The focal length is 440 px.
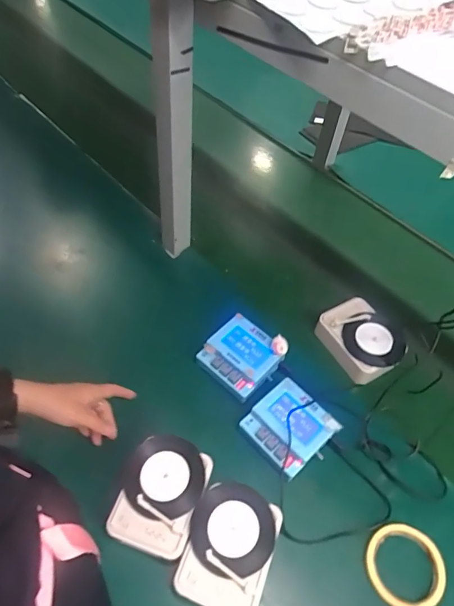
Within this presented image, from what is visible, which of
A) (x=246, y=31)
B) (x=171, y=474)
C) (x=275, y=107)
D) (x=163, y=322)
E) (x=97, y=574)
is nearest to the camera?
(x=97, y=574)

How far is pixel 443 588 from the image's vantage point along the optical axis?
20.88 inches

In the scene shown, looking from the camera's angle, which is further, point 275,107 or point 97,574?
point 275,107

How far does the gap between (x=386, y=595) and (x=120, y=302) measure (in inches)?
28.99

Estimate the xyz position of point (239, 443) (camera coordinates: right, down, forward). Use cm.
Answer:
(2.7, 29.7, 93.4)

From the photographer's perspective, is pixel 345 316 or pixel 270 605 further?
pixel 345 316

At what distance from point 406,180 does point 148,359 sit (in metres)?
0.80

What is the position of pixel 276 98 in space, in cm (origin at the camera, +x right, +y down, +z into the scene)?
(13.5, -55.8, 119.9)

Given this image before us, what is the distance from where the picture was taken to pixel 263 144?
1.12 meters

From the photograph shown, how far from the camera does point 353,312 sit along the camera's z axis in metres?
0.74

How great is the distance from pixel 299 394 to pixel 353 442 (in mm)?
107

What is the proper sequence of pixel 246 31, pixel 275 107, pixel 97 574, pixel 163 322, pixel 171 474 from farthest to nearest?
pixel 275 107, pixel 163 322, pixel 171 474, pixel 246 31, pixel 97 574

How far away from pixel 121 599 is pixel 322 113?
1.09m

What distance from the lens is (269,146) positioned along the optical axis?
1116 mm

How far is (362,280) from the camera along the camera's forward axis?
83.4 cm

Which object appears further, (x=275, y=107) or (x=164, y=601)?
(x=275, y=107)

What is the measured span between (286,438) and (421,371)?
0.25 m

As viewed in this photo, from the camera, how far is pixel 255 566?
50.3 centimetres

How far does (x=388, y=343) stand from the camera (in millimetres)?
707

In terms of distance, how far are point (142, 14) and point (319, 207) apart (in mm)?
743

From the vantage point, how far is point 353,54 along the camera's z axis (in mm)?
401

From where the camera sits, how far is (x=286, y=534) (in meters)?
0.57

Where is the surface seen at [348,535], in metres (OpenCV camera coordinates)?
(0.156, 0.300, 0.569)
